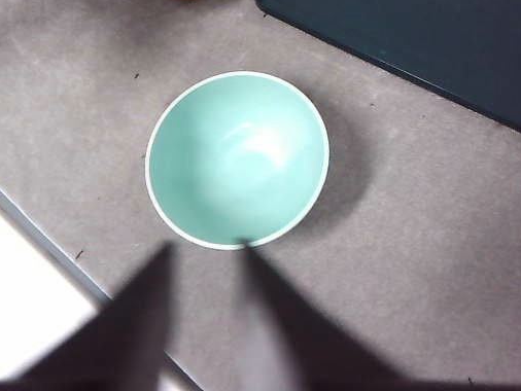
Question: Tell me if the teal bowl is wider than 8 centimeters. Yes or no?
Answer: yes

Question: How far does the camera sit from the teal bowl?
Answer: 35.0 centimeters

